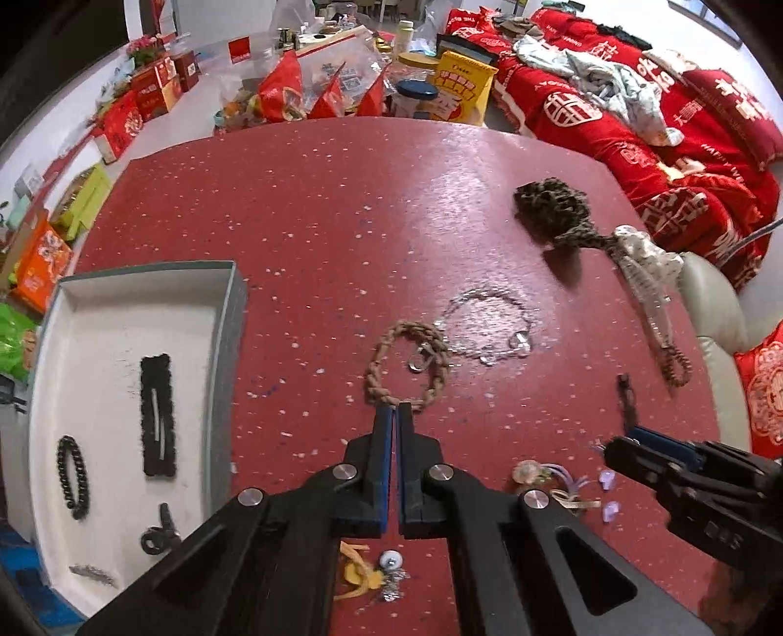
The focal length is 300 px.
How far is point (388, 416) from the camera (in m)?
0.107
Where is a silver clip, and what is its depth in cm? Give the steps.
Location: (425, 350)
Opposite edges: (411, 371), (431, 347)
Size in the image = sqrt((431 - 411)^2 + (371 - 347)^2) = 31 px
True size ≈ 2.1 cm
Depth = focal length * true size / size in the image = 300 * 2.1 / 31 = 20.3 cm
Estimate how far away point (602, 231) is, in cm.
29.3
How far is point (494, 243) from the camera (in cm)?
24.8
